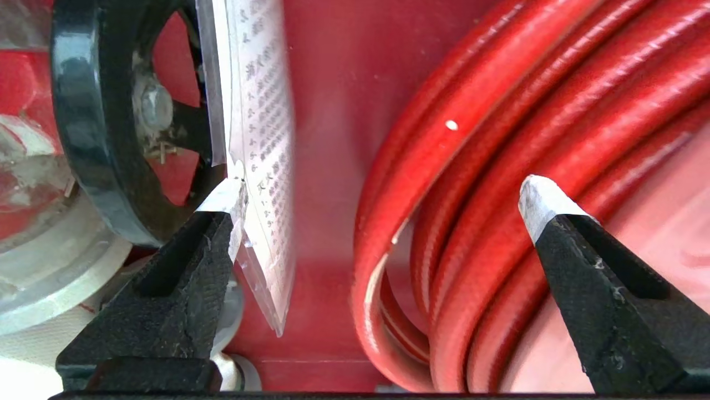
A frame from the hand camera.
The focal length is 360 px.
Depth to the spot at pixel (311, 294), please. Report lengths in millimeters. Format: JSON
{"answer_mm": 397}

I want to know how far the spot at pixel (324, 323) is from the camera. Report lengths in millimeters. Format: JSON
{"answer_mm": 443}

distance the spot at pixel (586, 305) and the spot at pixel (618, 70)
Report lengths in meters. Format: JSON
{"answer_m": 0.096}

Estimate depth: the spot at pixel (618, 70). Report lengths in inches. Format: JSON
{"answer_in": 5.1}

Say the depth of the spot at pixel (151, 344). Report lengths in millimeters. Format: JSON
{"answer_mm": 63}

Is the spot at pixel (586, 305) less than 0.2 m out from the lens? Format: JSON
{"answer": true}

